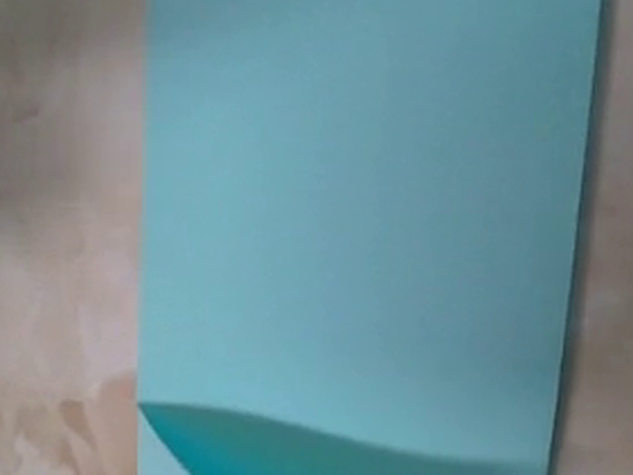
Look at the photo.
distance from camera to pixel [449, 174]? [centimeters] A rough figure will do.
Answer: Close to 13 cm.
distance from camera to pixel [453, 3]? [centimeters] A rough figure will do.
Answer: Close to 13 cm.
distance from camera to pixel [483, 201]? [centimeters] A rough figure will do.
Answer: Close to 13 cm.
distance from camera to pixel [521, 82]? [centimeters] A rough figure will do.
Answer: Close to 12 cm.
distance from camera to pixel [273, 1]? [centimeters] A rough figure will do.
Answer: Close to 16 cm.
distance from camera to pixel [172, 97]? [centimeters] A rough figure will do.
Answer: Close to 18 cm.
